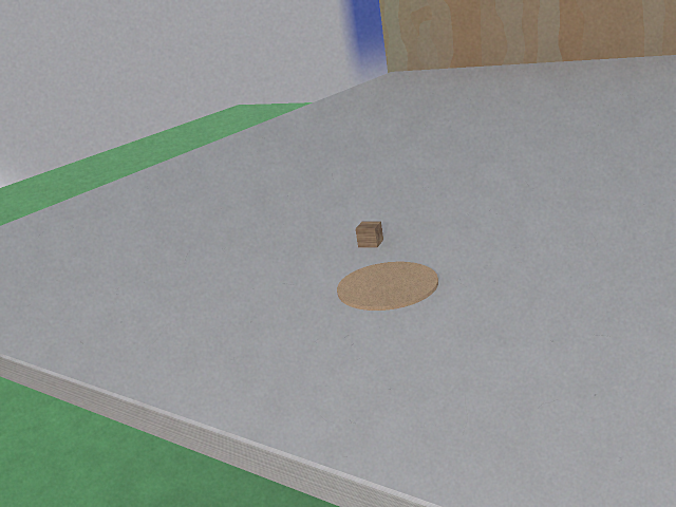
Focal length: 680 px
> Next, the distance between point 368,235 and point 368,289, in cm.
approximately 11.4 centimeters
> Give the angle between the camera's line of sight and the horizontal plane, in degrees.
approximately 22°
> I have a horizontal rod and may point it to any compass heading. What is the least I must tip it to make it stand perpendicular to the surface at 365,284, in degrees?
approximately 90°
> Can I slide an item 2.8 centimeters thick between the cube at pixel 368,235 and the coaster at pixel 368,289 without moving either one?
yep
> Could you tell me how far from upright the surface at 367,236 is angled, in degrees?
approximately 0°
